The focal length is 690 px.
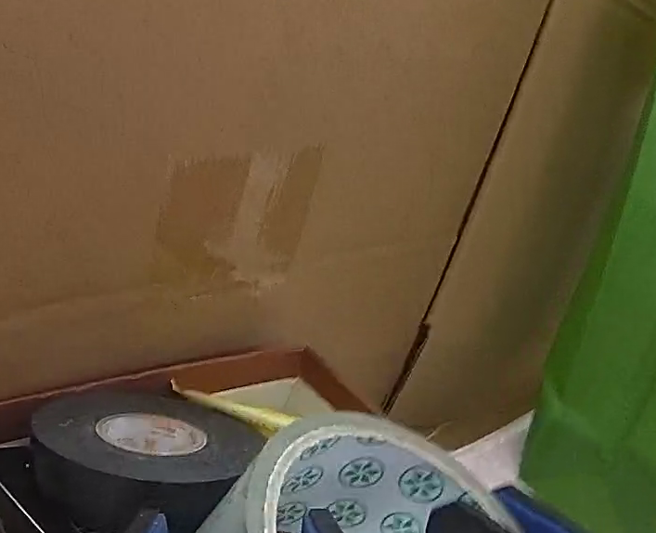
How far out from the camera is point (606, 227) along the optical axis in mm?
350

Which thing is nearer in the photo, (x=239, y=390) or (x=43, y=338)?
(x=43, y=338)

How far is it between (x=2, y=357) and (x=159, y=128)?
8.6 centimetres

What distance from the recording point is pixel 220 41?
0.19 meters

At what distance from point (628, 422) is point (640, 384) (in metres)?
0.02

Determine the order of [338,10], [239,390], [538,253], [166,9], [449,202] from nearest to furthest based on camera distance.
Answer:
1. [166,9]
2. [338,10]
3. [239,390]
4. [449,202]
5. [538,253]

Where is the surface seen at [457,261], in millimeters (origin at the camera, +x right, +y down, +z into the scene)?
(68, -4, 357)

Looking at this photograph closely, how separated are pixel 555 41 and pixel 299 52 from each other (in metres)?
0.16

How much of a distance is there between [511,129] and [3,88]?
242mm

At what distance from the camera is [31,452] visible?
200 millimetres

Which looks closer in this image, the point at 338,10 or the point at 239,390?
the point at 338,10

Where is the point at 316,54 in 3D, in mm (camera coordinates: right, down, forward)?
(-2, -70, 222)

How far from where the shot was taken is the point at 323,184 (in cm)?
26.0

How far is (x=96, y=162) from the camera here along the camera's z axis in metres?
0.19

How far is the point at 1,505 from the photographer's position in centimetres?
18.1

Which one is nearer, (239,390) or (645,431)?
(239,390)

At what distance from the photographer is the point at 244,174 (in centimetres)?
22.9

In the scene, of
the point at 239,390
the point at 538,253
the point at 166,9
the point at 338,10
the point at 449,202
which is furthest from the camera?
the point at 538,253

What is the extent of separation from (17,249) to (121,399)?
69 mm

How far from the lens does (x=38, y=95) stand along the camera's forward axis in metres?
0.16

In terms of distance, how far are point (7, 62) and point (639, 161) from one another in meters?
0.29

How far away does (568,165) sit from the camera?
0.38m

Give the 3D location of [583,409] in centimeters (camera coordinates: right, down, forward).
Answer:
(14.7, 7.7, 36.9)
